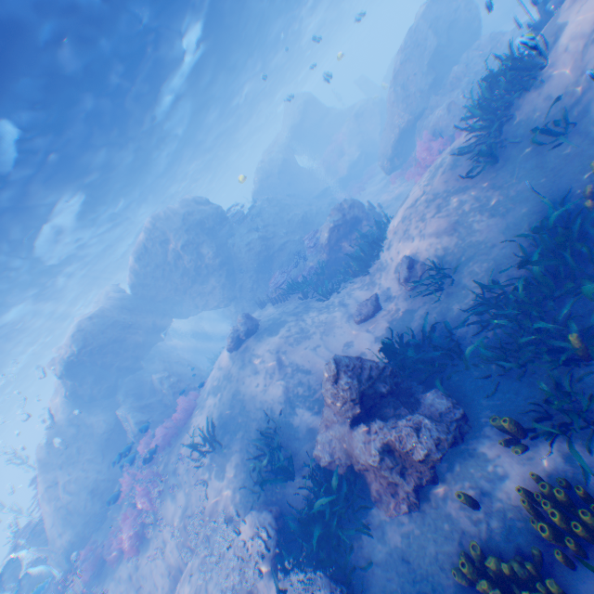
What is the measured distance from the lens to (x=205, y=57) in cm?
1598

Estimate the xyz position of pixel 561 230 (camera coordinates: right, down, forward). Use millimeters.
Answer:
(5224, -1308, 5855)

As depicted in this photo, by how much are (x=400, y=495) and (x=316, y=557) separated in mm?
2457

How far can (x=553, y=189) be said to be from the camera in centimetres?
685

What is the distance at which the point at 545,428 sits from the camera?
174 inches

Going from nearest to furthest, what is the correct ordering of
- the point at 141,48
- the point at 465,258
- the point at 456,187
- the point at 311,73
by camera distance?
the point at 465,258, the point at 456,187, the point at 141,48, the point at 311,73

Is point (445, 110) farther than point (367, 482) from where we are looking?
Yes

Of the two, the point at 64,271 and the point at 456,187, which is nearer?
the point at 456,187

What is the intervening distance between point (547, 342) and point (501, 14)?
33.0 m

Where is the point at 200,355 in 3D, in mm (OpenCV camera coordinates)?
(-9516, 5783, 29141)

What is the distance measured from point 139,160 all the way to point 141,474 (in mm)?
17110

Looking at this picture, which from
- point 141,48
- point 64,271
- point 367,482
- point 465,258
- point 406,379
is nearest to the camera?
point 367,482

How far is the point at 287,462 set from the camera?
8094 mm

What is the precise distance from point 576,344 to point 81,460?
18.9m

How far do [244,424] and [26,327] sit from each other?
22.5m

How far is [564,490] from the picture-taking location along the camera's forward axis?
4.19m

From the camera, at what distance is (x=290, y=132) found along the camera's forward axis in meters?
30.1

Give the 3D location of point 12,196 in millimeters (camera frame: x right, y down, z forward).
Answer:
(-10873, -3849, 11352)

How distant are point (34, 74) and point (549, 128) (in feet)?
45.9

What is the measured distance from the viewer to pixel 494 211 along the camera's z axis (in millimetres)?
7980

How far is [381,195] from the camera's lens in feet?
65.3

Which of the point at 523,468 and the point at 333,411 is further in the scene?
the point at 333,411

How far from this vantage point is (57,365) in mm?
15125
